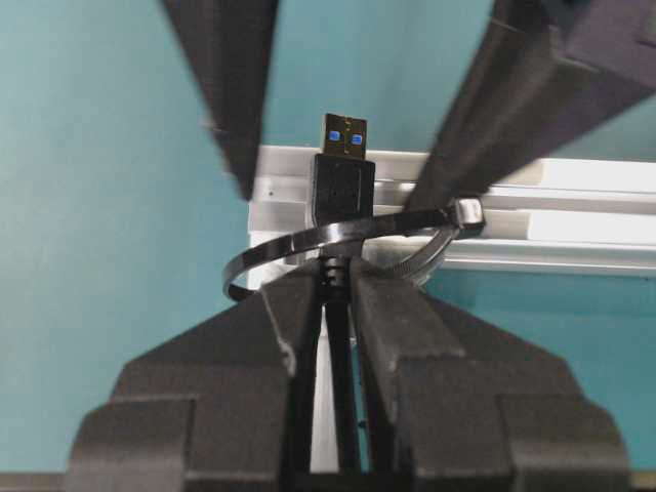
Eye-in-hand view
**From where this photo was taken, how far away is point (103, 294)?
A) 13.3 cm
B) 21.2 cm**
B

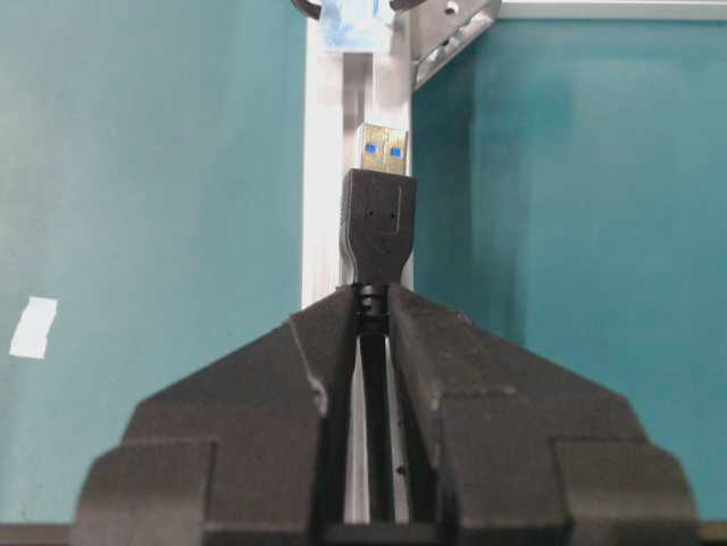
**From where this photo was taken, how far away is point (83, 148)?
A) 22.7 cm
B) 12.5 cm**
A

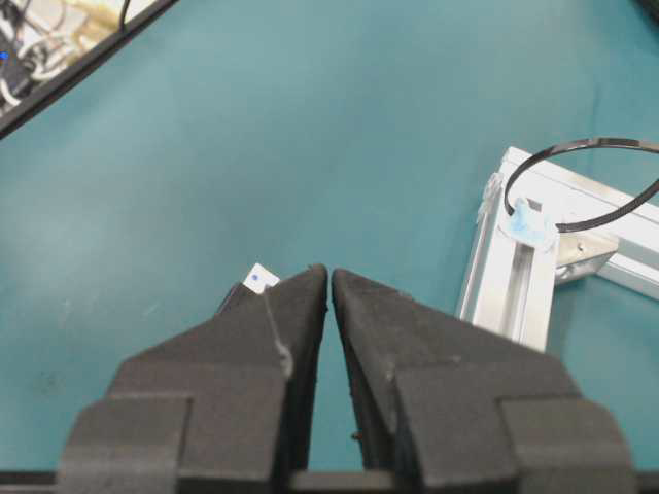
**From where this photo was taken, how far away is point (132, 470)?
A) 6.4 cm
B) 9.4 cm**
A

